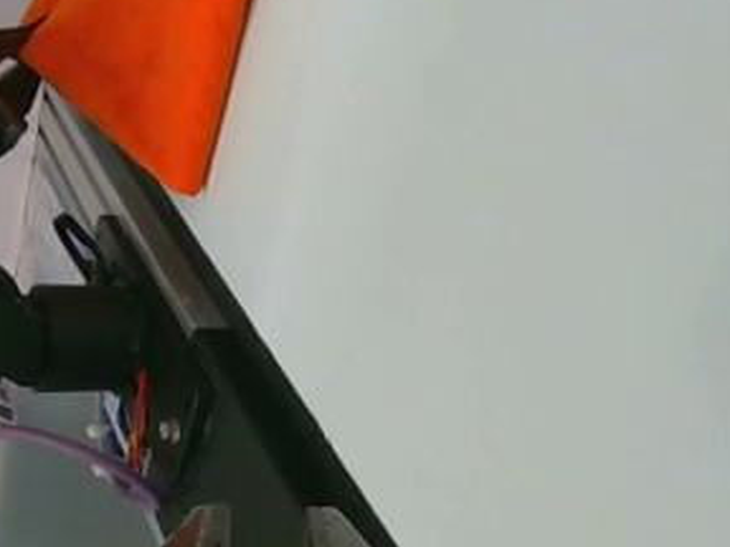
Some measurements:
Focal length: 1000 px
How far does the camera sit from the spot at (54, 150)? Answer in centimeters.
72.9 centimeters
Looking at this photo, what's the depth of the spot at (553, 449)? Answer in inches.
11.4 inches
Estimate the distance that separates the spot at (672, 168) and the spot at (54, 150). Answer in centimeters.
56.9 centimeters
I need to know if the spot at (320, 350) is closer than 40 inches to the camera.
yep
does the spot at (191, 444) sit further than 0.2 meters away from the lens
yep
